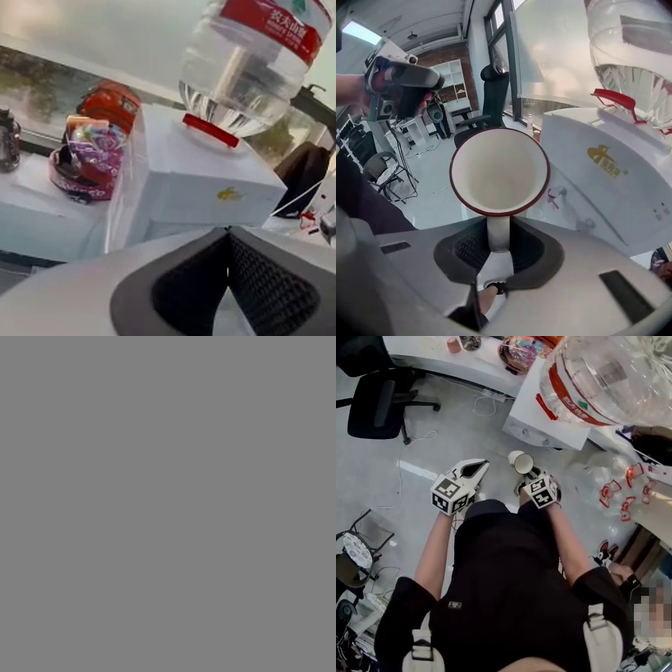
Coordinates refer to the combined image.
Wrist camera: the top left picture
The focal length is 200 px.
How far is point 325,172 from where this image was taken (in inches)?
37.04

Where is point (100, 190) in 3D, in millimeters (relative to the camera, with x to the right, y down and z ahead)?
(-234, 79, 734)

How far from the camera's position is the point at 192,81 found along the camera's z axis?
330 millimetres

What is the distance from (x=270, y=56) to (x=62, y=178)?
2.414ft

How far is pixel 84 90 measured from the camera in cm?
86.6

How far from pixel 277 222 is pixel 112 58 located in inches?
46.11

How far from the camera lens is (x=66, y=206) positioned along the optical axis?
28.80 inches

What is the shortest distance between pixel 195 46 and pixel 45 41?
0.704 meters

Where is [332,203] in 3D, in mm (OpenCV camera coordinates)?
(1046, 290, 1068)

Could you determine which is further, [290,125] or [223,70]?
[290,125]

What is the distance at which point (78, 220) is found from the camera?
0.726 m

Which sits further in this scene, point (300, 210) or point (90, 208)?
point (300, 210)

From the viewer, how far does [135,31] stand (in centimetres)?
69.9

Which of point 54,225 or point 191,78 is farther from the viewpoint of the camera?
point 54,225

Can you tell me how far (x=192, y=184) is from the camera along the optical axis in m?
0.316

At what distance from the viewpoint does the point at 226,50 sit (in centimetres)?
27.4

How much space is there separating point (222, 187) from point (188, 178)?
6.6cm

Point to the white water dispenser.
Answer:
[203, 182]
